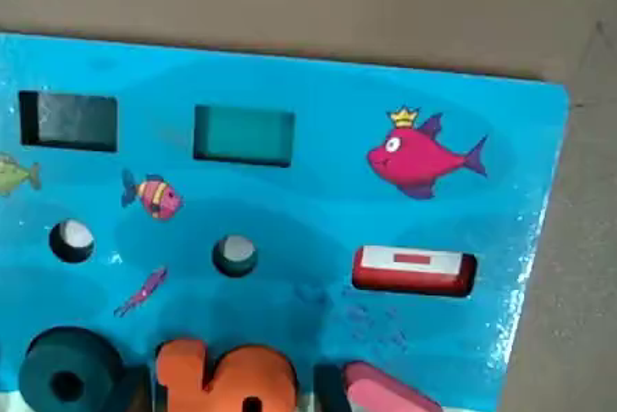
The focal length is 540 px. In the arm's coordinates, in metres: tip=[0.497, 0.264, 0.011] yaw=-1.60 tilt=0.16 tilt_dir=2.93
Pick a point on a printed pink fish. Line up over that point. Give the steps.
Printed pink fish: at (157, 194)
Going straight down, the gripper lands at: (237, 378)
Error right in the image: about -0.023 m
Error up in the image: about 0.054 m
Image right, in the arm's axes = (cos(yaw), sin(yaw)) = (cos(-1.60), sin(-1.60)) = (-0.029, -1.000)
Image up, in the arm's axes = (-sin(yaw), cos(yaw)) = (1.000, -0.029)
Move = error right * image right + error up * image up = -0.023 * (-0.029, -1.000) + 0.054 * (1.000, -0.029) = (0.055, 0.021) m
Goal = tip + move = (0.497, 0.264) + (0.055, 0.021) = (0.552, 0.285) m
Distance to move = sqrt(0.055^2 + 0.021^2) = 0.059 m
Already lined up (within 0.02 m)? 0.059 >= 0.02, so no
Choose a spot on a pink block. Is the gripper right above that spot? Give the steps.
Pink block: at (376, 390)
Going straight down, the gripper lands at: (237, 378)
Error right in the image: about 0.041 m
Error up in the image: about -0.004 m
Image right, in the arm's axes = (cos(yaw), sin(yaw)) = (cos(-1.60), sin(-1.60)) = (-0.029, -1.000)
Image up, in the arm's axes = (-sin(yaw), cos(yaw)) = (1.000, -0.029)
Move = error right * image right + error up * image up = 0.041 * (-0.029, -1.000) + (-0.004) * (1.000, -0.029) = (-0.005, -0.041) m
Goal = tip + move = (0.497, 0.264) + (-0.005, -0.041) = (0.492, 0.223) m
Distance to move = sqrt((-0.005)^2 + (-0.041)^2) = 0.041 m
Lined up (within 0.02 m)? 0.041 >= 0.02, so no
